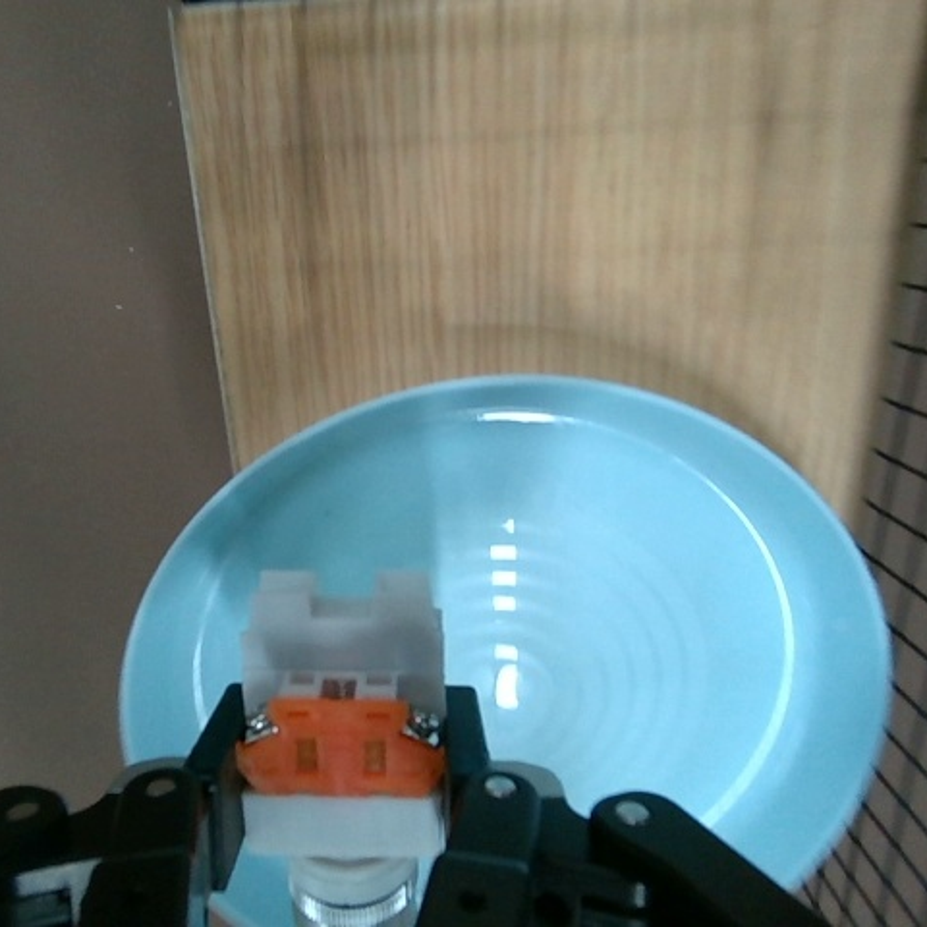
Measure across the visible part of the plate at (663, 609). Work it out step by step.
True size ≈ 16.7 cm
Opposite edges: (180, 536), (889, 671)
Size in pixels = √((889 - 180)² + (671 - 536)²) = 722 px
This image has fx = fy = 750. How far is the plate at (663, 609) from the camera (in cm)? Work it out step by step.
Depth = focal length × true size / size in pixels = 750 × 16.7 / 722 = 17.3 cm
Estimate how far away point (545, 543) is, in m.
0.19
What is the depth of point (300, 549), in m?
0.18
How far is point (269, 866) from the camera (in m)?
0.20
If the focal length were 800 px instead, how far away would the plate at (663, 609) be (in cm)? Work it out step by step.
Depth = focal length × true size / size in pixels = 800 × 16.7 / 722 = 18.5 cm
